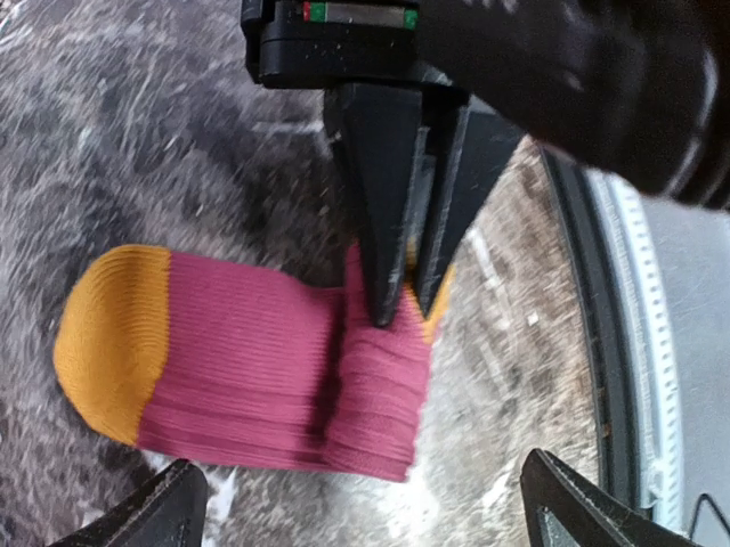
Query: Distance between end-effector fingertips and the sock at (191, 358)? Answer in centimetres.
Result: Distance is 7.0 centimeters.
